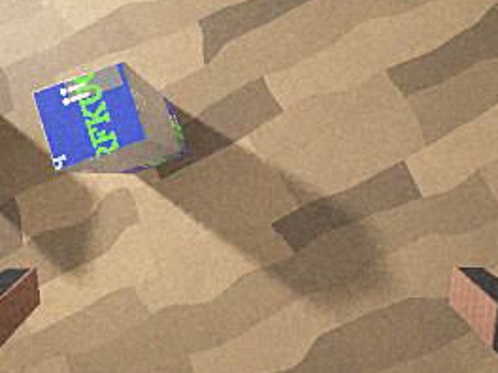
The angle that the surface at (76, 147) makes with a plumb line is 90°.
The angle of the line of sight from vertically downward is 2°.
